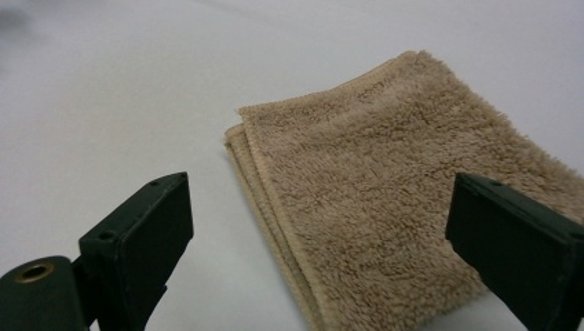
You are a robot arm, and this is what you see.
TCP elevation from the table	4 centimetres
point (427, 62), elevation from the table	2 centimetres
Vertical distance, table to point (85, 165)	0 centimetres
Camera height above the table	14 centimetres
